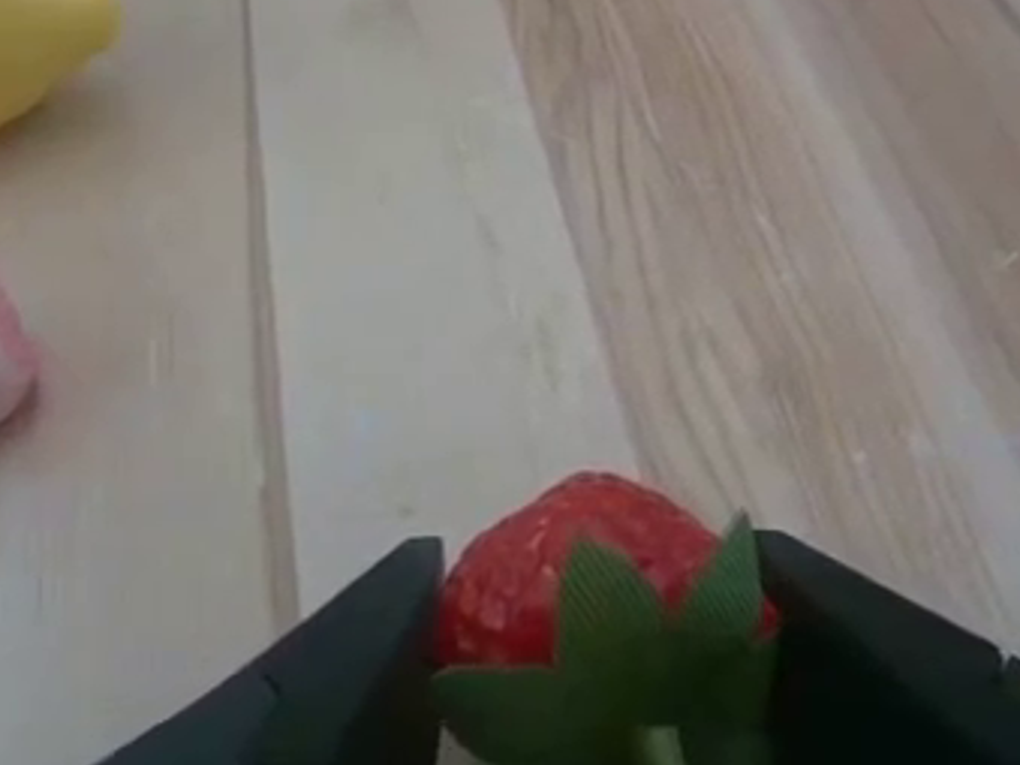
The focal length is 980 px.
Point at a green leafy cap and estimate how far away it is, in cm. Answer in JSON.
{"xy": [636, 685], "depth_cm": 8.2}
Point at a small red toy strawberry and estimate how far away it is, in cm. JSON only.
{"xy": [573, 573], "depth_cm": 8.2}
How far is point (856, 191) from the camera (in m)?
0.14
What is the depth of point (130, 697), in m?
0.11
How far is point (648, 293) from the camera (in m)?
0.13
